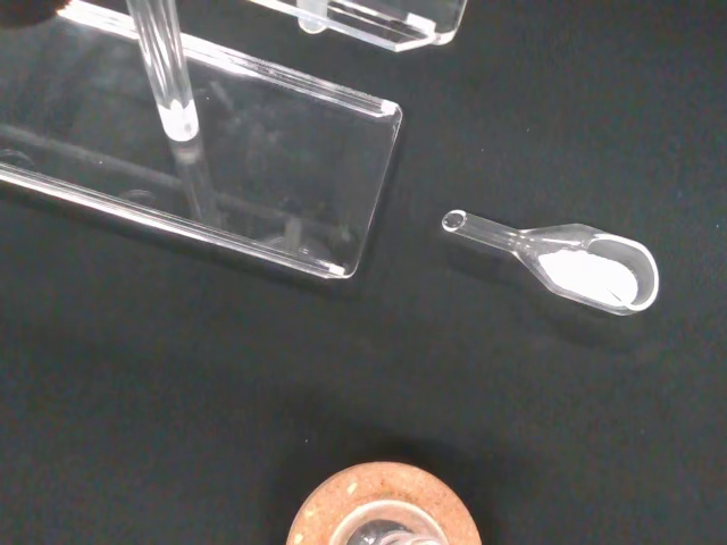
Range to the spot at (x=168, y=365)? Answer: 305 mm
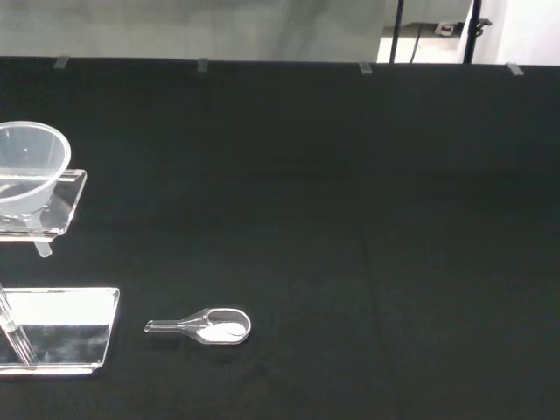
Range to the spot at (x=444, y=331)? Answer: 568 mm
